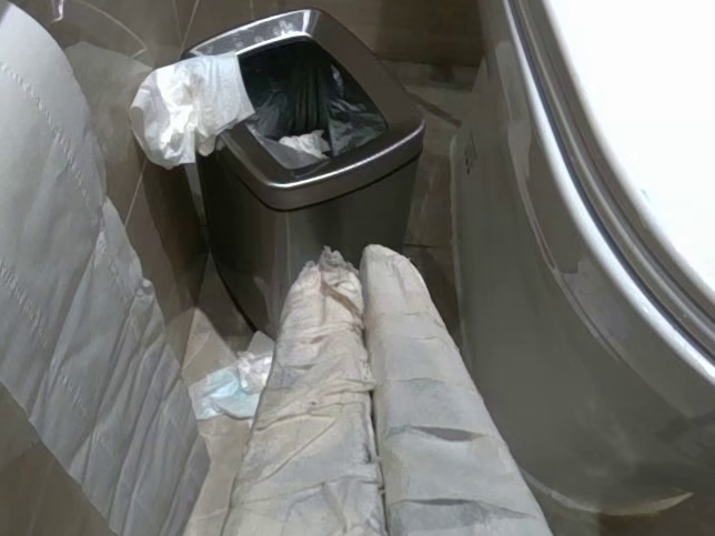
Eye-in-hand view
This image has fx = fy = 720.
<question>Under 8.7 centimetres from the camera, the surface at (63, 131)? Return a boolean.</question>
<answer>False</answer>
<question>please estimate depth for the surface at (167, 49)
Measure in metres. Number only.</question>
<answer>0.64</answer>
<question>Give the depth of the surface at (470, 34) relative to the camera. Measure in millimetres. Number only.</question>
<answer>1139</answer>
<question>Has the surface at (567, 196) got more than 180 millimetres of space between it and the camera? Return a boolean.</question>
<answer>True</answer>
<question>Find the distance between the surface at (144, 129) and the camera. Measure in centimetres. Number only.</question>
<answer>59</answer>
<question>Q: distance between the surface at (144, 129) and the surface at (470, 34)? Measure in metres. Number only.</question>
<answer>0.69</answer>
